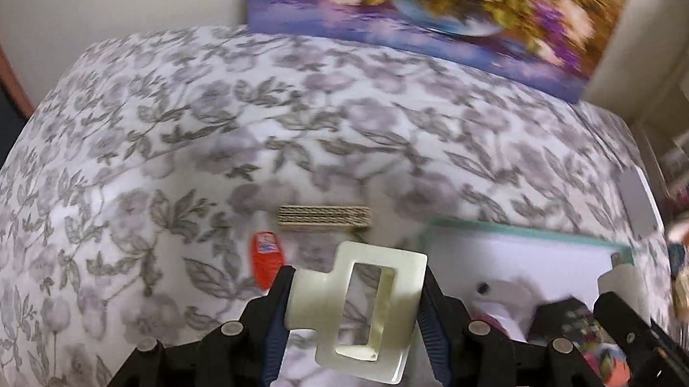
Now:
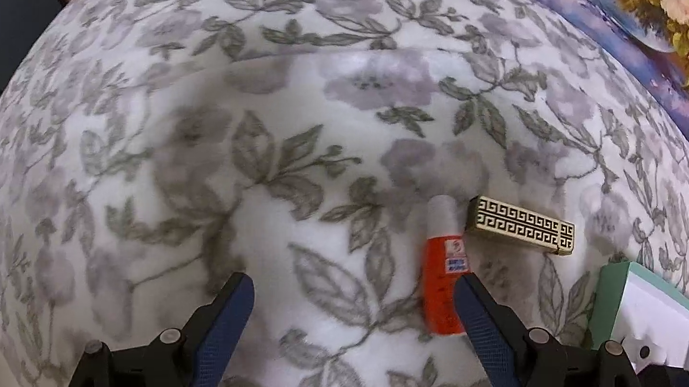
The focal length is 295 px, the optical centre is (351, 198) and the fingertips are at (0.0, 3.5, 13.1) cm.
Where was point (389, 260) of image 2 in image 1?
[236, 256]
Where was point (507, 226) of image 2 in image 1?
[303, 219]
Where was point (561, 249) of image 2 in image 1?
[357, 225]
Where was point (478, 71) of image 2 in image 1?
[288, 126]
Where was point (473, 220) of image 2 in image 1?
[279, 221]
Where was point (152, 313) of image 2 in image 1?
[118, 315]
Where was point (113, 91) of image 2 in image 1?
[79, 189]
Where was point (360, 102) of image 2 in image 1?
[215, 169]
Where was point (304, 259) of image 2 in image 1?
[191, 264]
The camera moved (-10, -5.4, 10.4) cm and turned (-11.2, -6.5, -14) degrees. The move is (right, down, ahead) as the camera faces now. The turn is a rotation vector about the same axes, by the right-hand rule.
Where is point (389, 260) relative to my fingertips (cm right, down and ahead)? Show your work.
In image 1: (236, 256)
Lens distortion: too large to triangulate
Depth by eye ≈ 15.9 cm
Right of the camera = (x − centre x) × depth ÷ focal length = (389 − 351) × 15.9 ÷ 295 = 2.0 cm
Down from the camera = (y − centre y) × depth ÷ focal length = (260 − 198) × 15.9 ÷ 295 = 3.3 cm
From the fingertips = (right, down, depth) − fingertips = (2.0, 3.3, 15.9) − (0.0, 3.5, 13.1) = (2.0, -0.2, 2.8) cm
If I closed now, would that point be between the fingertips? no
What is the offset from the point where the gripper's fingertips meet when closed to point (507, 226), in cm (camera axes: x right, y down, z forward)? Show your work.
In image 1: (303, 219)
Lens distortion: too large to triangulate
Depth by eye ≈ 15.2 cm
Right of the camera ≈ 9.0 cm
Down from the camera ≈ 1.6 cm
From the fingertips = (right, down, depth) − fingertips = (9.0, 1.6, 15.2) − (0.0, 3.5, 13.1) = (9.0, -1.9, 2.1) cm
If I closed now, would that point be between the fingertips? no
